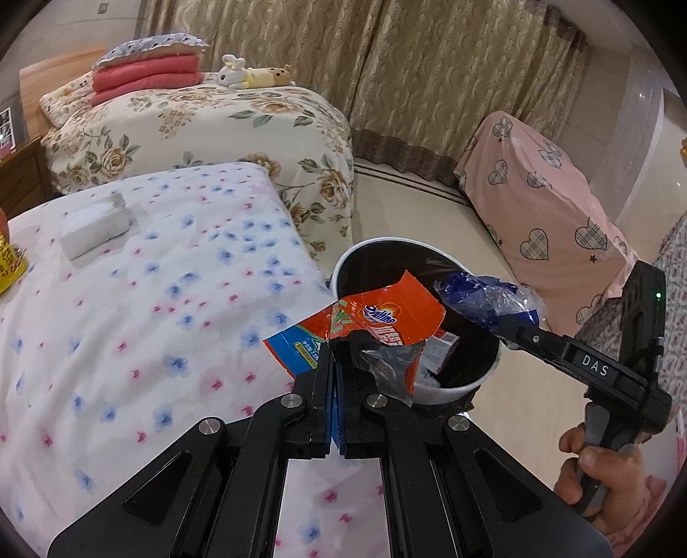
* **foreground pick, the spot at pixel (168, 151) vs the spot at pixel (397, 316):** the spot at pixel (397, 316)
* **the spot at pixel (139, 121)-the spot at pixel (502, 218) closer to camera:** the spot at pixel (139, 121)
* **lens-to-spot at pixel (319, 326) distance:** 13.4 centimeters
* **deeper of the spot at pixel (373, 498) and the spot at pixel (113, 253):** the spot at pixel (113, 253)
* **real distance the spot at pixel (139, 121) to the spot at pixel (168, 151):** 19.6 centimeters
